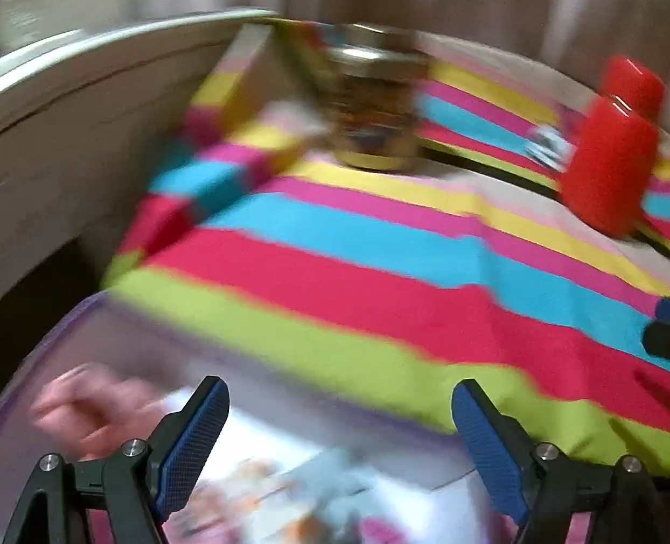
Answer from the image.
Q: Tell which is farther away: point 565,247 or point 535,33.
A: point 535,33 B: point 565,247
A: A
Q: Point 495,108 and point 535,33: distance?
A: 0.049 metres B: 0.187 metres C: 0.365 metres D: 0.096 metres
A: B
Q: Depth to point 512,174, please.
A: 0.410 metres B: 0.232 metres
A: A
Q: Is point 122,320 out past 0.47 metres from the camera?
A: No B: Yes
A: A
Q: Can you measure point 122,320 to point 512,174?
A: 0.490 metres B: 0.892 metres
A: A
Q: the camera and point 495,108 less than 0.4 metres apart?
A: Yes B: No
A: B
